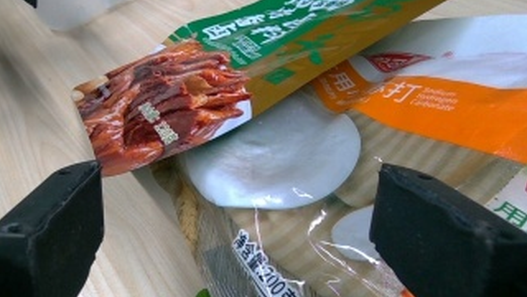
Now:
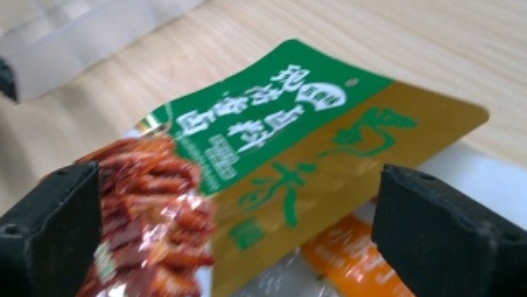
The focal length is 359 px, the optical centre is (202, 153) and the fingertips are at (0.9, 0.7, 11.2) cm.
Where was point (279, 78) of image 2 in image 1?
[291, 2]
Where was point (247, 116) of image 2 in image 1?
[266, 24]
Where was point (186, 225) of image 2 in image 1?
[222, 83]
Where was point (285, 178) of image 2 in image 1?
[307, 46]
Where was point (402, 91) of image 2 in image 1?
out of view
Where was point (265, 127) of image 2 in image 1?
[284, 29]
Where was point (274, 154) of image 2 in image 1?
[294, 38]
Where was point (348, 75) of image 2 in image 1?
out of view
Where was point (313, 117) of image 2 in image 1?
[327, 14]
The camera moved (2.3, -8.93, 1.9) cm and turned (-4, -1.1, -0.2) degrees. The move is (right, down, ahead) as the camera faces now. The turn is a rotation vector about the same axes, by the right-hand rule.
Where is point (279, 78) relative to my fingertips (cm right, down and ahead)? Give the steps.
Same point in image 1: (291, 2)
Lens distortion: small
With the camera's turn undone = (291, 2) rotated by (4, 1.1, 0.2) degrees = (302, -29)
Parallax in y = -29 - 78 = -107 px
Pixels from centre = -29 - 153 = -182 px
Depth = (focal length × move down - pixels from centre × move ahead) / parallax = (359 × (-8.93) - (-182) × 1.9) / (-107) = (-3205.87 - (-345.8)) / (-107) = -2860.07 / (-107) = 26.7 cm
Right of the camera = (x - centre x) × depth / focal length = (279 - 202) × 26.7 / 359 = 5.7 cm
Down from the camera = (y - centre y) × depth / focal length = (78 - 153) × 26.7 / 359 = -5.6 cm
From the fingertips = (right, down, depth) - fingertips = (5.7, -5.6, 26.7) - (0.9, 0.7, 11.2) = (4.8, -6.3, 15.5) cm
Is that point where the fingertips would close? no
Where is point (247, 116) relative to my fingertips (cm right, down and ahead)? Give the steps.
Same point in image 1: (266, 24)
Lens distortion: small
With the camera's turn undone = (266, 24) rotated by (4, 1.1, 0.2) degrees = (276, -5)
Parallax in y = -5 - 116 = -121 px
Pixels from centre = -5 - 153 = -158 px
Depth = (focal length × move down - pixels from centre × move ahead) / parallax = (359 × (-8.93) - (-158) × 1.9) / (-121) = (-3205.87 - (-300.2)) / (-121) = -2905.67 / (-121) = 24.0 cm
Right of the camera = (x - centre x) × depth / focal length = (247 - 202) × 24.0 / 359 = 3.0 cm
Down from the camera = (y - centre y) × depth / focal length = (116 - 153) × 24.0 / 359 = -2.5 cm
From the fingertips = (right, down, depth) - fingertips = (3.0, -2.5, 24.0) - (0.9, 0.7, 11.2) = (2.1, -3.2, 12.8) cm
Is that point where the fingertips would close? no
